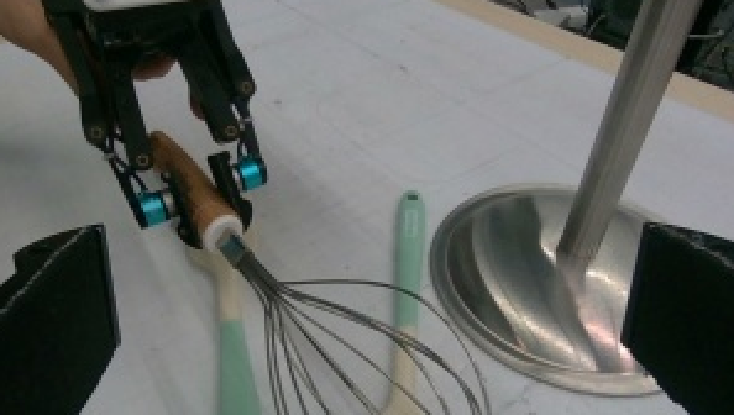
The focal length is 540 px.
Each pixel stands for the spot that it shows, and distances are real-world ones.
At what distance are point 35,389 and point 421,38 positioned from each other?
1.691 feet

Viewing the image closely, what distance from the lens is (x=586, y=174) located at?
25.9cm

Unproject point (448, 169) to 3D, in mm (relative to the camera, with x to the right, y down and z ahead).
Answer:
(54, -26, 372)

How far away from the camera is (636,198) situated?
13.69 inches

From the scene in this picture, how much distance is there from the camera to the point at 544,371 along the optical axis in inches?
9.85

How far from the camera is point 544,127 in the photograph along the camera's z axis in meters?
0.41

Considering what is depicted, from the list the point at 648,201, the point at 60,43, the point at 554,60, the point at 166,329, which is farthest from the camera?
the point at 554,60

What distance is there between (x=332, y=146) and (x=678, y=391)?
1.066 feet

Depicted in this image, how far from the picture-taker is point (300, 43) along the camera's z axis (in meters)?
0.53

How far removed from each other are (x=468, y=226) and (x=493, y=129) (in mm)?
113

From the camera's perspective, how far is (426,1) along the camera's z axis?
23.92 inches

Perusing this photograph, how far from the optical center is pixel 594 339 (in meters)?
0.26

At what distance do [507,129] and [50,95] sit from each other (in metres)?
0.39

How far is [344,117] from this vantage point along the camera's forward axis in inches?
16.71

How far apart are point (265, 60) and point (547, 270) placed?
330mm

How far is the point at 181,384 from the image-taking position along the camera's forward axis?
243 mm

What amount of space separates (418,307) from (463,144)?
15.6 cm

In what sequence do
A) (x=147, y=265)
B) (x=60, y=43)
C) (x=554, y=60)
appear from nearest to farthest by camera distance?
(x=60, y=43)
(x=147, y=265)
(x=554, y=60)

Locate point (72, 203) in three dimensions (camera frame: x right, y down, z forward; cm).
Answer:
(-19.8, -0.3, 34.3)

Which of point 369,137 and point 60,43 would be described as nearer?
point 60,43

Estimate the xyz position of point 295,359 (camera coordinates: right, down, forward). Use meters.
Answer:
(-0.035, 0.073, 0.253)

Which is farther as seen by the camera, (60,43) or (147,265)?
(147,265)

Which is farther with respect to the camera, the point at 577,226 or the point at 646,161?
the point at 646,161
